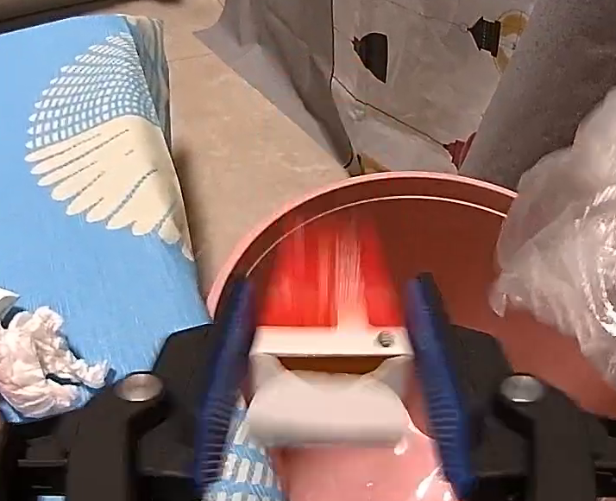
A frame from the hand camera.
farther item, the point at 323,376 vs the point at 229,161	the point at 229,161
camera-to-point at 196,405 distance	8.2 centimeters
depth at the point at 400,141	59.0 centimeters
